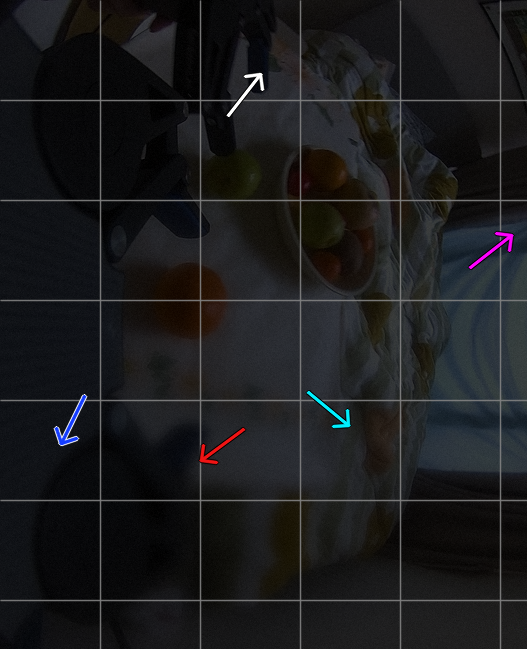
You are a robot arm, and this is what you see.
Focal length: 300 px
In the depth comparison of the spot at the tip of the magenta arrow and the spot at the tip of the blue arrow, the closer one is the spot at the tip of the blue arrow.
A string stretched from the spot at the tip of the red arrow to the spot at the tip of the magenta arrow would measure 1817 millimetres.
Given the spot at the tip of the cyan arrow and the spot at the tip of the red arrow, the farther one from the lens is the spot at the tip of the cyan arrow.
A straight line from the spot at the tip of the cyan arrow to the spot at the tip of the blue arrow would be 761 millimetres long.
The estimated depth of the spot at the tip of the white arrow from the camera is 194 millimetres.
